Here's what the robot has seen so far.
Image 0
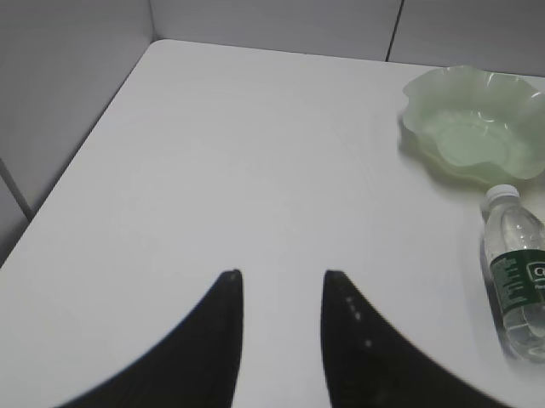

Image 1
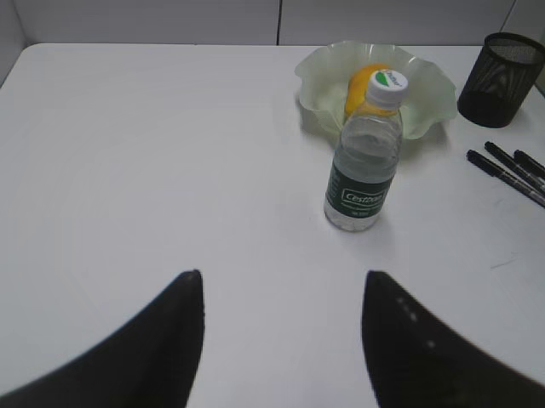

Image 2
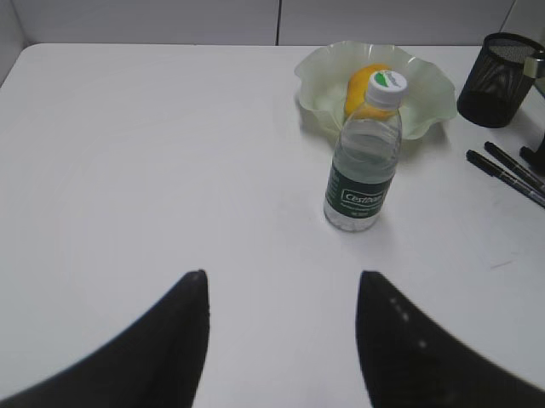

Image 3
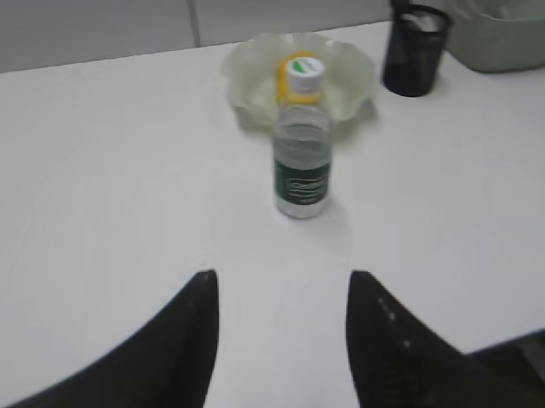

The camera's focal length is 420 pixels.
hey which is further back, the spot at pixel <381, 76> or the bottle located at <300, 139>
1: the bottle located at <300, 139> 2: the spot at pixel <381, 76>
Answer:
2: the spot at pixel <381, 76>
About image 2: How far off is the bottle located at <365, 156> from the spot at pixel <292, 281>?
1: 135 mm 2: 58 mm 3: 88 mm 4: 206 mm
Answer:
1: 135 mm
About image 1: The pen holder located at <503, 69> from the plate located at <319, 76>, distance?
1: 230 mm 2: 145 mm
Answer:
1: 230 mm
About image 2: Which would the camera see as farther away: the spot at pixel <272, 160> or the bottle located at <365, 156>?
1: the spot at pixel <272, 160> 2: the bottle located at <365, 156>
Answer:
1: the spot at pixel <272, 160>
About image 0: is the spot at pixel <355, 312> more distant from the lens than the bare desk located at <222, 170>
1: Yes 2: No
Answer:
2: No
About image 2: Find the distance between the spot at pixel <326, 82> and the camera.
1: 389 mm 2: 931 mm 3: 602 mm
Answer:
3: 602 mm
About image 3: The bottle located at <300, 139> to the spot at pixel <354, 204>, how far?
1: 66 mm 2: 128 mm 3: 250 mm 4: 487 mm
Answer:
2: 128 mm
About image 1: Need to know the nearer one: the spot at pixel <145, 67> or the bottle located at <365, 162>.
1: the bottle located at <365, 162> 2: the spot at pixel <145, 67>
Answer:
1: the bottle located at <365, 162>
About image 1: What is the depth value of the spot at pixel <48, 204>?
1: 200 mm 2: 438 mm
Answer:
2: 438 mm
